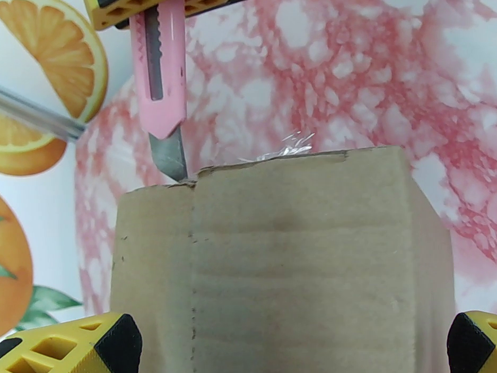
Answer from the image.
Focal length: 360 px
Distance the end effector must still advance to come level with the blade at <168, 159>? 0.077 metres
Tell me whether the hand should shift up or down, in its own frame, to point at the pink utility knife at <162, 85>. Up
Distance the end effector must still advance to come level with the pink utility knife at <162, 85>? 0.080 metres
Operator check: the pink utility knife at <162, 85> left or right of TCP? Left
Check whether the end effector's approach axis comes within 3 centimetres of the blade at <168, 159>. No
